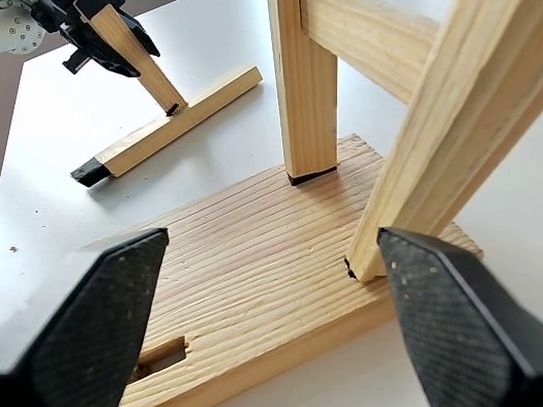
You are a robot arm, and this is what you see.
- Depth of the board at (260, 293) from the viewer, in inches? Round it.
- 7 in or so.
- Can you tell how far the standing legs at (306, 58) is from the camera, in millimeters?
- 177 mm or so.
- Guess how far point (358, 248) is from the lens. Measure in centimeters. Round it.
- That's 15 cm.
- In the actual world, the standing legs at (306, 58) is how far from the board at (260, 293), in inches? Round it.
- Close to 5 in.
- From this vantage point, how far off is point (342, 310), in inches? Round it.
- It's 6 in away.
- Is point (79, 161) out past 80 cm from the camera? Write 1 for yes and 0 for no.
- 0
